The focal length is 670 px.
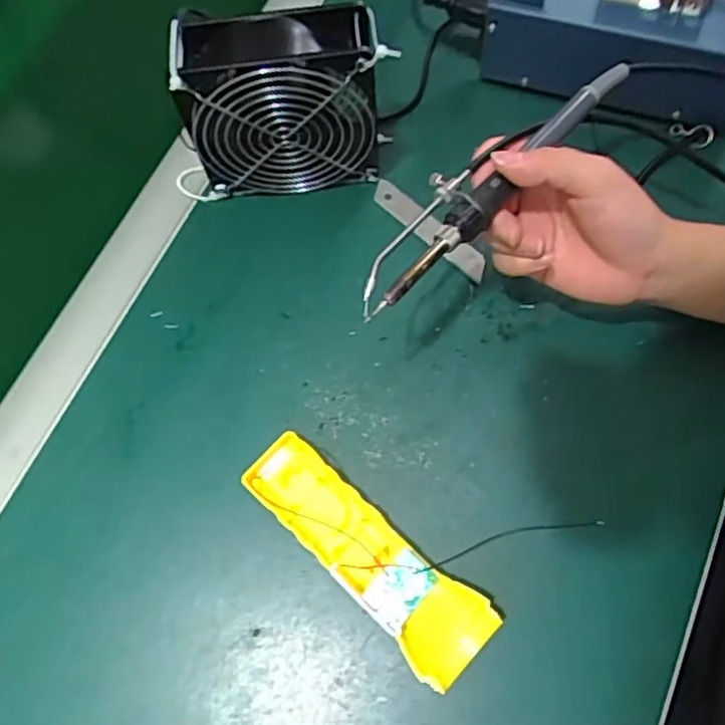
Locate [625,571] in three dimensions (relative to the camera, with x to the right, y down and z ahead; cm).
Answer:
(14.9, 11.9, 38.0)

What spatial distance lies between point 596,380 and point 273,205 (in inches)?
9.90

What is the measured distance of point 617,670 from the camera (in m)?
0.37

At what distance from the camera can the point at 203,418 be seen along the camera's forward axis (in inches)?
17.12

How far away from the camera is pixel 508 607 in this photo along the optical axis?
38.2cm

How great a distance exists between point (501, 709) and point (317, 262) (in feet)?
0.98

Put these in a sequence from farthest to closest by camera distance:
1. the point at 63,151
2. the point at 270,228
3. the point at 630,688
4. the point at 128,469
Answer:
the point at 63,151
the point at 270,228
the point at 128,469
the point at 630,688

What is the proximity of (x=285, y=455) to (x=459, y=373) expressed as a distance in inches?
4.80

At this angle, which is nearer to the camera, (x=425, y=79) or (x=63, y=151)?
(x=425, y=79)

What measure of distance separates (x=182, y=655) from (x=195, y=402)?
0.500ft

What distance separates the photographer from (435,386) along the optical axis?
427mm

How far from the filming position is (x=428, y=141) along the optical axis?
49.4 centimetres

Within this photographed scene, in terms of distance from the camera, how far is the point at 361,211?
0.47m

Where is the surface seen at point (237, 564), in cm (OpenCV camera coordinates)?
(-7.6, 12.3, 40.5)

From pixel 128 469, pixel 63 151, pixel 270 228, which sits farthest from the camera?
pixel 63 151

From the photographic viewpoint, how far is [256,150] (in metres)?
0.44

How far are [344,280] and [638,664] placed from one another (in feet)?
0.96

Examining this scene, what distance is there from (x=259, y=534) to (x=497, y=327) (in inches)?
7.91

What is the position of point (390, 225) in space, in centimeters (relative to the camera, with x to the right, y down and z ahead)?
(1.9, -9.6, 46.9)

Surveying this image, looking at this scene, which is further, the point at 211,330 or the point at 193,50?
the point at 211,330

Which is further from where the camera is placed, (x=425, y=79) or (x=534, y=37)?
(x=425, y=79)

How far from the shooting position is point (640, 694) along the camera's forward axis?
364 millimetres

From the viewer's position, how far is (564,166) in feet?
1.12
